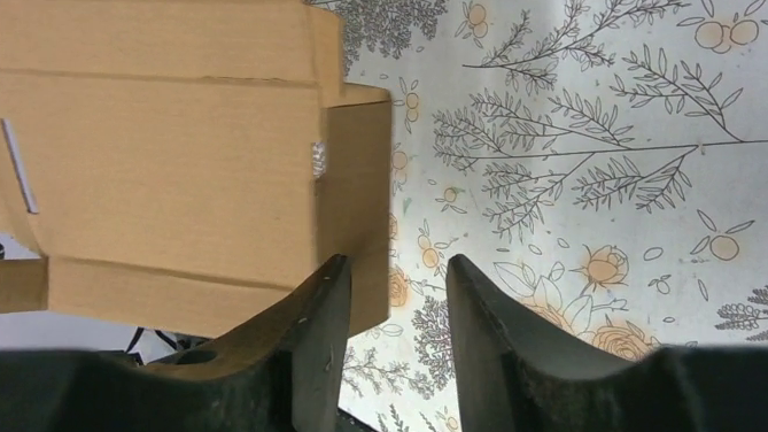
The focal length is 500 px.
### Going 86 mm along the direction the fingers point: short of the box at (137,94) still? (yes/no)
no

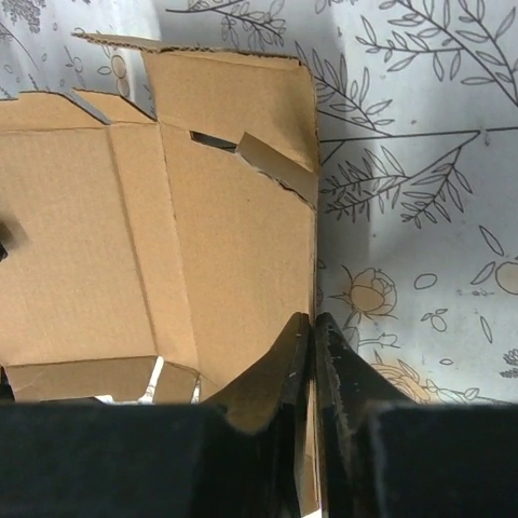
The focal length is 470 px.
### Going 140 mm along the direction the fingers point: short of the box at (153,221) still? (yes/no)
no

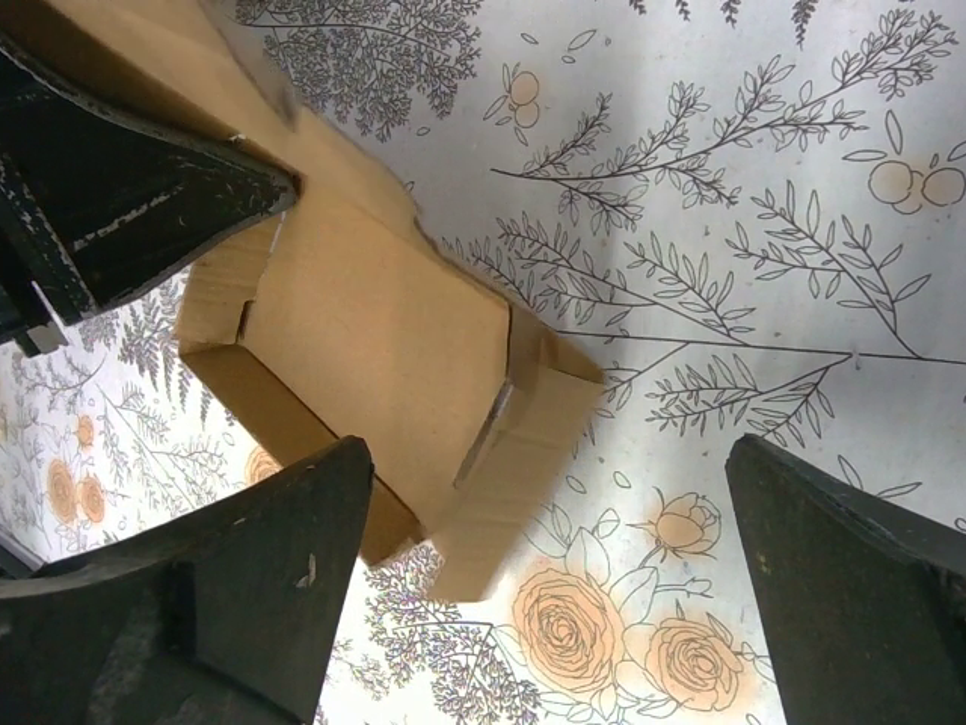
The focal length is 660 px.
### Going 100 mm along the direction the fingers point: short of the box at (344,336) still? (yes/no)
no

